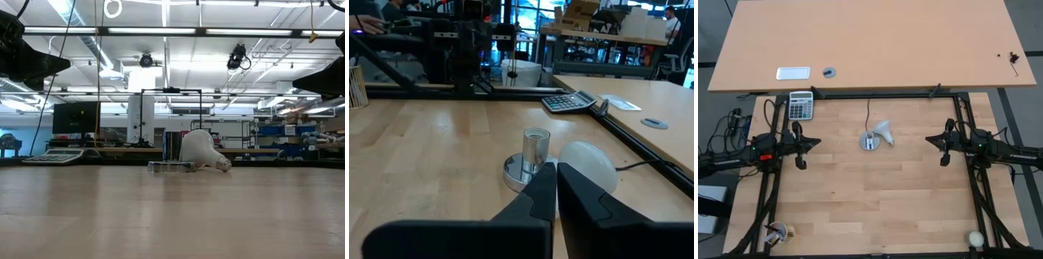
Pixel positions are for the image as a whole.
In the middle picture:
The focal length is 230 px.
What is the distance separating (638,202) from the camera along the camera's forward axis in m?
0.340

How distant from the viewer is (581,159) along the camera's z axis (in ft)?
1.008

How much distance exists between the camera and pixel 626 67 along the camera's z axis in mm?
2372

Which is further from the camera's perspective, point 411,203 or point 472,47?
point 472,47

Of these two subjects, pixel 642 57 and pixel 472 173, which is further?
pixel 642 57

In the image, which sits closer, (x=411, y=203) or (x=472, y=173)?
(x=411, y=203)

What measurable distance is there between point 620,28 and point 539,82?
0.967 metres

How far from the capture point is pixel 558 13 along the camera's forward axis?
2.112 metres

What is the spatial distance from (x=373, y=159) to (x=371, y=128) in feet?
0.440

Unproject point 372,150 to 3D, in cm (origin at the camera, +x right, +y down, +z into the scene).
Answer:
(-26.1, 3.7, 42.2)

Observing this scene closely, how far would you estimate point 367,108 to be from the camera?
0.598 m

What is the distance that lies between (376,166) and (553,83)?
927 mm

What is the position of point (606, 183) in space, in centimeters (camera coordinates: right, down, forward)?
(11.0, 7.0, 29.9)

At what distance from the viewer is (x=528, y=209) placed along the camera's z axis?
64 mm

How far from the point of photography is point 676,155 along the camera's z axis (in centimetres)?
48.1

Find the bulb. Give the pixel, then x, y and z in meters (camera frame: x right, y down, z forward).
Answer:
[588,165], at (0.088, 0.046, 0.301)

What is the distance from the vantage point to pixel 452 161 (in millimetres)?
407

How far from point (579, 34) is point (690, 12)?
1767 millimetres
